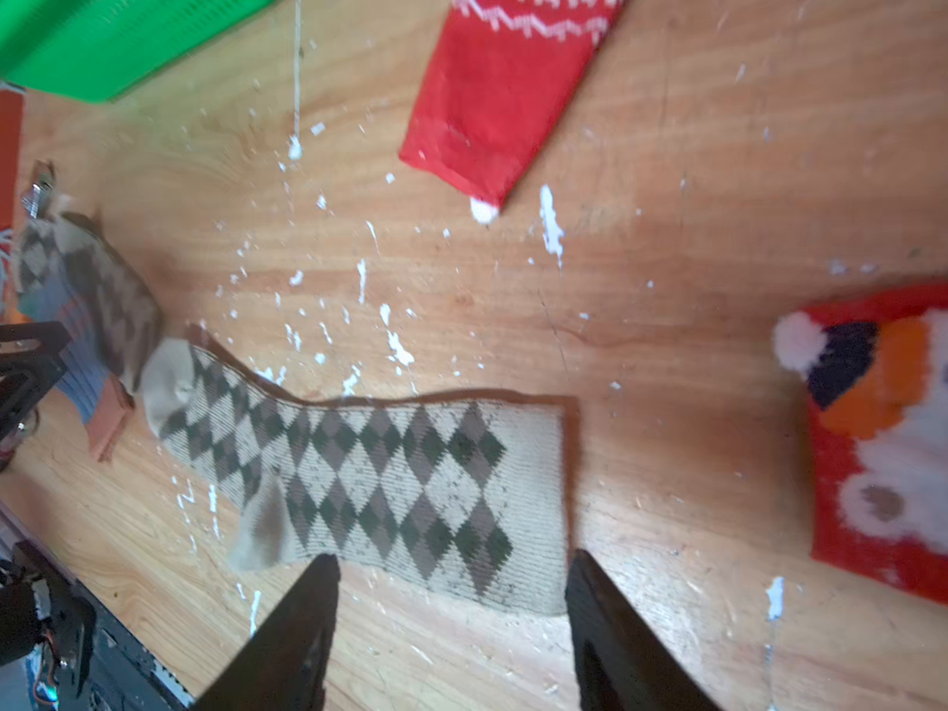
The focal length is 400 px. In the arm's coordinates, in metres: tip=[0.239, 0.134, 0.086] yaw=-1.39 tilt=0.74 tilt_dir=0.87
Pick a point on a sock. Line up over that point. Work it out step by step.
Sock: pixel (416, 490)
Spot straight below the gripper: (544, 504)
Error right in the picture ≈ -0.063 m
Error up in the picture ≈ -0.004 m
Picture right, in the arm's axes = (cos(yaw), sin(yaw)) = (cos(-1.39), sin(-1.39)) = (0.180, -0.984)
Picture up, in the arm's axes = (-sin(yaw), cos(yaw)) = (0.984, 0.180)
Move = error right × picture right + error up × picture up = -0.063 × (0.180, -0.984) + (-0.004) × (0.984, 0.180) = (-0.015, 0.061) m
New position = tip + move = (0.239, 0.134) + (-0.015, 0.061) = (0.224, 0.195) m
Distance to move = √((-0.015)² + 0.061²) = 0.063 m
Lined up before the move (within 0.02 m)? 0.063 ≥ 0.02, so no
